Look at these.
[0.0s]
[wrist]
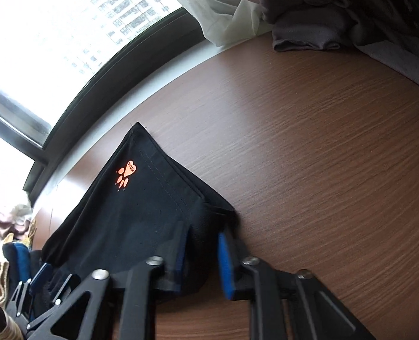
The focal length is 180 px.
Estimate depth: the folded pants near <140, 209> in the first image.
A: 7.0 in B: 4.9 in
A
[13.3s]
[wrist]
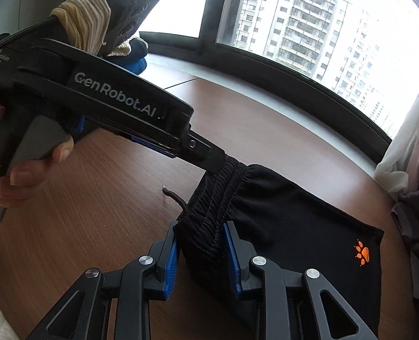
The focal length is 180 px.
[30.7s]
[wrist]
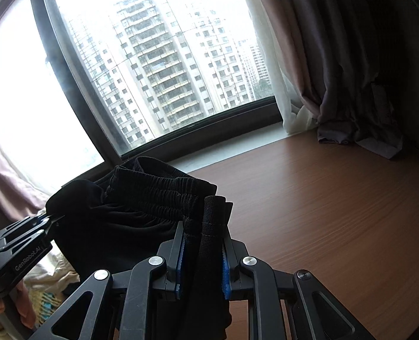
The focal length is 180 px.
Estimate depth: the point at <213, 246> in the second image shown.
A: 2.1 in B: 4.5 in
B
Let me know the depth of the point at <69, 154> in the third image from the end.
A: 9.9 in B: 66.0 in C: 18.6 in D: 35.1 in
C
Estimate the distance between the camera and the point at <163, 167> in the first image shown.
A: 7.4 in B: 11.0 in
A
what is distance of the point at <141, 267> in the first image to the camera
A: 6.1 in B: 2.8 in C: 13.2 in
B
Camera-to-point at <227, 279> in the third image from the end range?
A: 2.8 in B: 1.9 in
A
